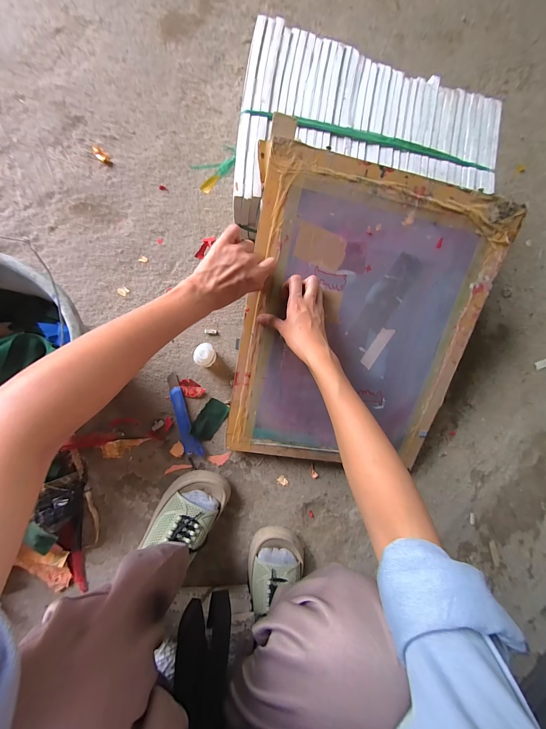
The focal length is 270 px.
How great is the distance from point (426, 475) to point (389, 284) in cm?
42.9

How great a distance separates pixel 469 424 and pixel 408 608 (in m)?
0.52

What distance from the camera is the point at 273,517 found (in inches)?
21.24

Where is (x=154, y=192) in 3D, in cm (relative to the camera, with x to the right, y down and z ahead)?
(-22.2, -32.2, 50.2)

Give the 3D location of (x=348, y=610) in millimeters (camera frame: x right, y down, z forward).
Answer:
(61, 201, 222)

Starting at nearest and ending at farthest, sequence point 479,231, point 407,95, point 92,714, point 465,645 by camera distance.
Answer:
point 92,714, point 465,645, point 479,231, point 407,95

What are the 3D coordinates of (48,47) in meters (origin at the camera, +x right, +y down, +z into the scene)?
(-0.399, -0.564, 0.477)

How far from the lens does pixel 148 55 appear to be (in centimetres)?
50.4

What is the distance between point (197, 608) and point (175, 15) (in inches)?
40.20

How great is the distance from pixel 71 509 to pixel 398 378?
585 millimetres

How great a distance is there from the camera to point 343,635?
210 millimetres

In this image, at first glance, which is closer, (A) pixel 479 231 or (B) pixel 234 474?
(A) pixel 479 231

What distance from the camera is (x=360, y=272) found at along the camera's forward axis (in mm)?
404

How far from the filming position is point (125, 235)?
19.52 inches

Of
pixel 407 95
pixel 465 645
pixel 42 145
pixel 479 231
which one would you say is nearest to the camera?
pixel 465 645

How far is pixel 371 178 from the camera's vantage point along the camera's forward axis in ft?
1.18

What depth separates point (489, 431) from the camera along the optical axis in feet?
2.01

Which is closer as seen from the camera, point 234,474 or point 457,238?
point 457,238

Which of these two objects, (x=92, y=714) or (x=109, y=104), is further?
(x=109, y=104)

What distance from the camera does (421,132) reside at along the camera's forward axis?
43.4 cm

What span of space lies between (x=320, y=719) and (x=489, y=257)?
1.817 ft

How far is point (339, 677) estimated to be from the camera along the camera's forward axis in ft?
0.65

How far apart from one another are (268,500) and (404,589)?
1.187 ft
